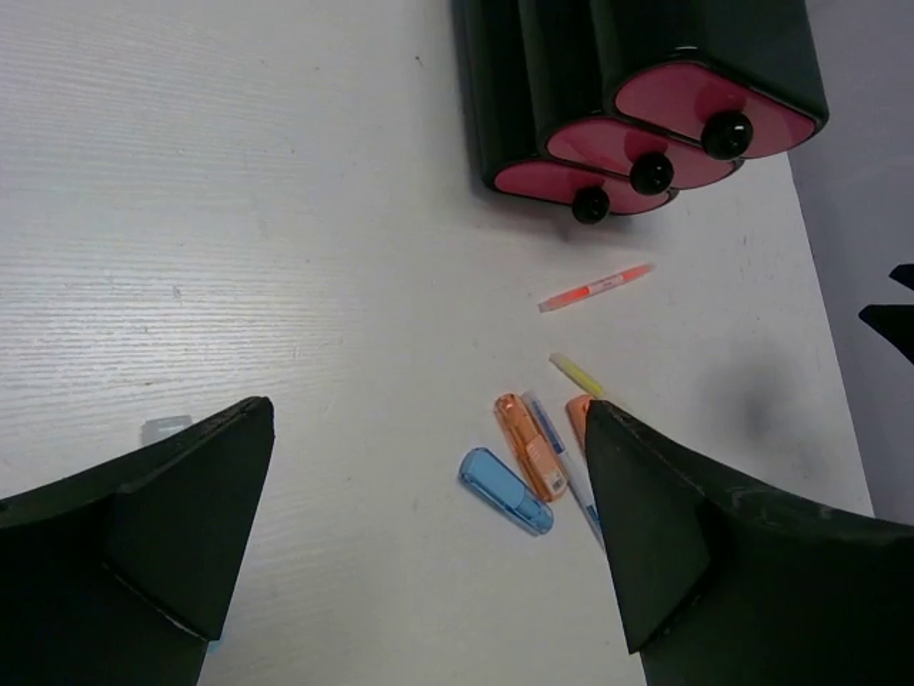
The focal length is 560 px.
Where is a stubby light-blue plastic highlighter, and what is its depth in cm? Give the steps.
Position in the image: (487, 478)
Endpoints: (495, 506), (520, 478)
Span in the image = √((520 - 495)² + (506 - 478)²) = 38 px
Actual span ≈ 2.6 cm
Depth = focal length · actual span / span in the image = 560 · 2.6 / 38 = 38.3 cm
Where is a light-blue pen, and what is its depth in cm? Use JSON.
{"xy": [547, 428], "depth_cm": 42.5}
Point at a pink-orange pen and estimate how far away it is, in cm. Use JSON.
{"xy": [573, 296], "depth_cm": 47.0}
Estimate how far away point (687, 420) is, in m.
0.526
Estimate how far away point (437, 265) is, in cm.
40.4
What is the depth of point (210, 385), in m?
0.307
